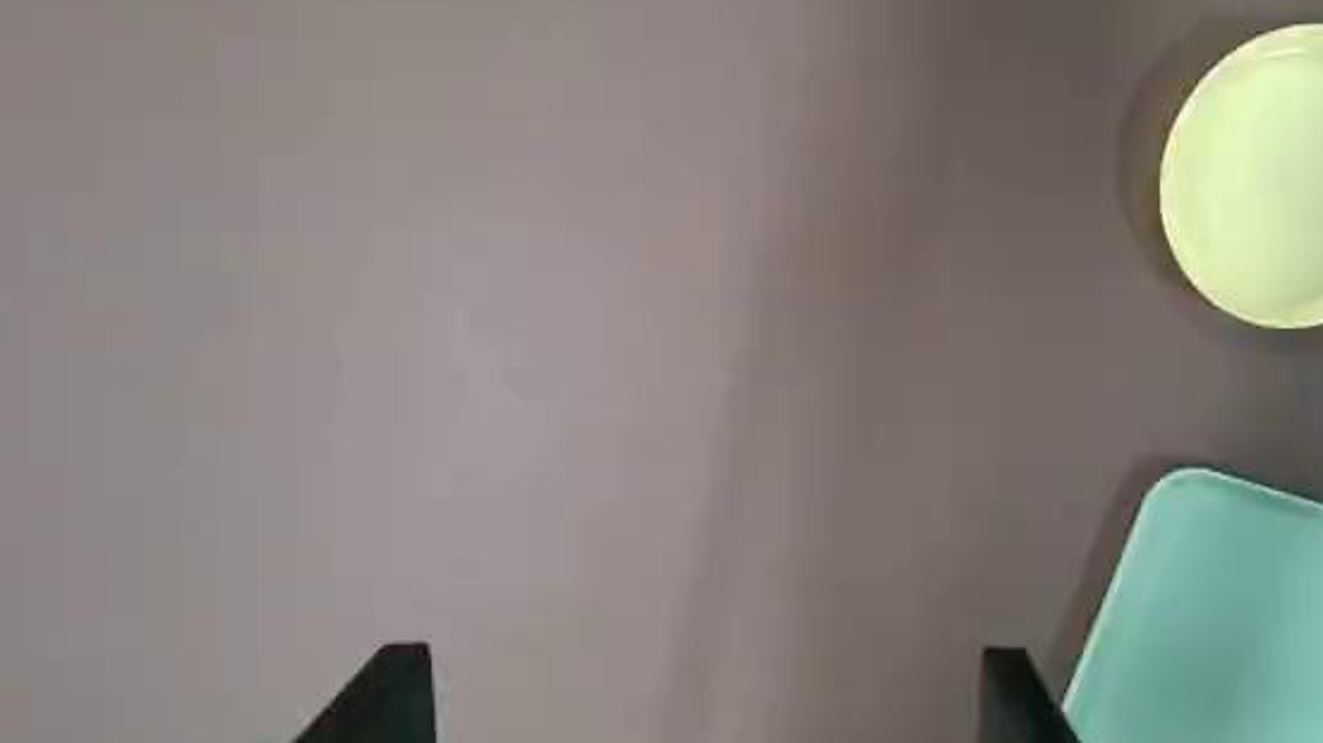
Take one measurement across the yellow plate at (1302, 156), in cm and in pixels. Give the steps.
Actual span: about 18.7 cm
Opposite edges: (1303, 25), (1303, 327)
Apparent span = 327 - 25 = 302 px
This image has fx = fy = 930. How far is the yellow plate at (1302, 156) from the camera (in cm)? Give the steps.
Depth = focal length * actual span / apparent span = 930 * 18.7 / 302 = 57.6 cm
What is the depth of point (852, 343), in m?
0.591
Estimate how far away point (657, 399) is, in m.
0.589
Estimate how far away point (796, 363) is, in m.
0.591
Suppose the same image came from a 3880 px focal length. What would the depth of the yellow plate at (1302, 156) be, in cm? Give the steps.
Depth = focal length * actual span / apparent span = 3880 * 18.7 / 302 = 240.3 cm
